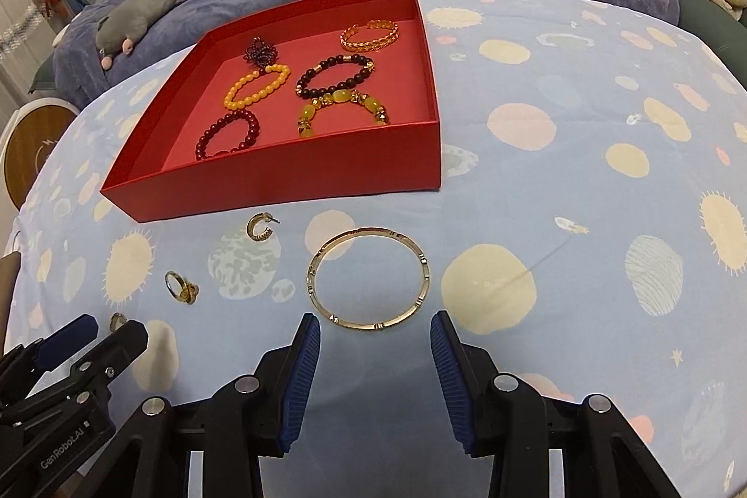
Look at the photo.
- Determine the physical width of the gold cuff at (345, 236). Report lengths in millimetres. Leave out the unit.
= 63
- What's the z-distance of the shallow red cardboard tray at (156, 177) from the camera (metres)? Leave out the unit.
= 0.165
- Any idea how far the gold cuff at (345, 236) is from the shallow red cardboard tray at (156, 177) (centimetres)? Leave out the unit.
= 12.5
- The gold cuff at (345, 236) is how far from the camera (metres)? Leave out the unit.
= 0.175
